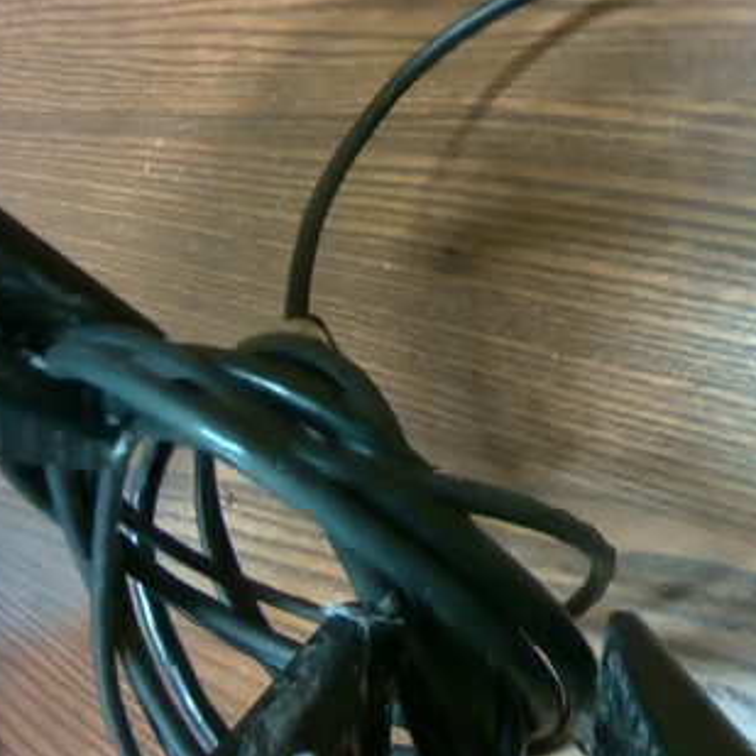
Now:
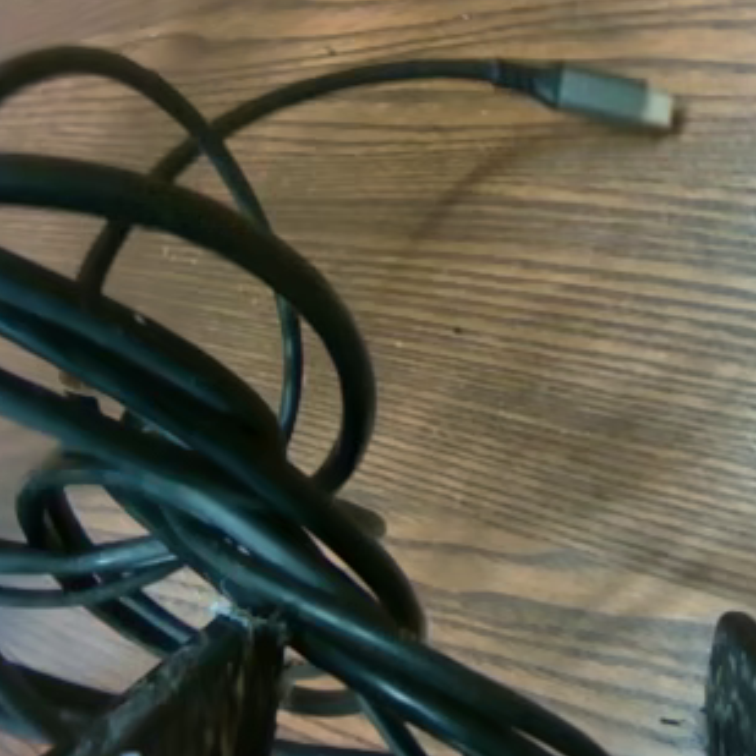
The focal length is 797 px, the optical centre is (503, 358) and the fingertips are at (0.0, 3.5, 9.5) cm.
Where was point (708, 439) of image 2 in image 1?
[708, 366]
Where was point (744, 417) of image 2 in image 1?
[748, 343]
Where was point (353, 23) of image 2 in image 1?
out of view
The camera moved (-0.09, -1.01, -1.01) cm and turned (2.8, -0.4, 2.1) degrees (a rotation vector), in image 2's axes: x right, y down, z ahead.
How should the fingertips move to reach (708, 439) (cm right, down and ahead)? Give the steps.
Match in image 1: (708, 366)
Lens distortion: small
Corrected for the turn = (708, 366) rotated by (-2.8, 0.4, -2.1) degrees = (715, 397)
Parallax in y = 397 − 439 = -42 px
Pixels from centre = 397 − 358 = 39 px
Depth = (focal length × move down − pixels from centre × move ahead) ÷ parallax = (797 × (-1.01) − 39 × (-1.01)) ÷ (-42) = (-804.97 − (-39.39)) ÷ (-42) = -765.58 ÷ (-42) = 18.2 cm
Right of the camera = (x − centre x) × depth ÷ focal length = (708 − 503) × 18.2 ÷ 797 = 4.7 cm
Down from the camera = (y − centre y) × depth ÷ focal length = (439 − 358) × 18.2 ÷ 797 = 1.8 cm
From the fingertips = (right, down, depth) − fingertips = (4.7, 1.8, 18.2) − (0.0, 3.5, 9.5) = (4.7, -1.7, 8.7) cm
Between the fingers? no
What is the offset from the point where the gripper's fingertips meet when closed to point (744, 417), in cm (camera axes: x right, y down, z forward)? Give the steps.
Match in image 1: (748, 343)
Lens distortion: small
Corrected for the turn = (748, 343) rotated by (-2.8, 0.4, -2.1) degrees = (754, 373)
Parallax in y = 373 − 417 = -44 px
Pixels from centre = 373 − 358 = 15 px
Depth = (focal length × move down − pixels from centre × move ahead) ÷ parallax = (797 × (-1.01) − 15 × (-1.01)) ÷ (-44) = (-804.97 − (-15.15)) ÷ (-44) = -789.82 ÷ (-44) = 18.0 cm
Right of the camera = (x − centre x) × depth ÷ focal length = (744 − 503) × 18.0 ÷ 797 = 5.4 cm
Down from the camera = (y − centre y) × depth ÷ focal length = (417 − 358) × 18.0 ÷ 797 = 1.3 cm
From the fingertips = (right, down, depth) − fingertips = (5.4, 1.3, 18.0) − (0.0, 3.5, 9.5) = (5.4, -2.2, 8.5) cm
Between the fingers? no
